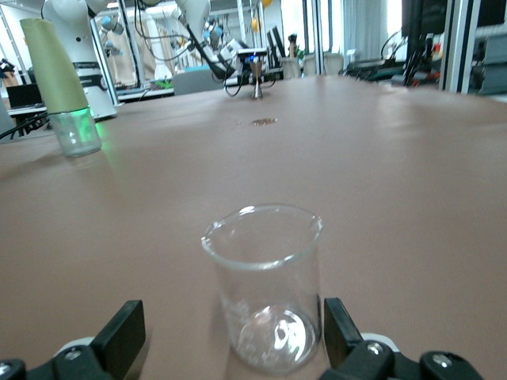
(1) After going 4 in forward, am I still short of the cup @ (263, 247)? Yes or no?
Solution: No.
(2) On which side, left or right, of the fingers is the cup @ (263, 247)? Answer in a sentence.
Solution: The side of the gripper that the cup @ (263, 247) is on is the right.
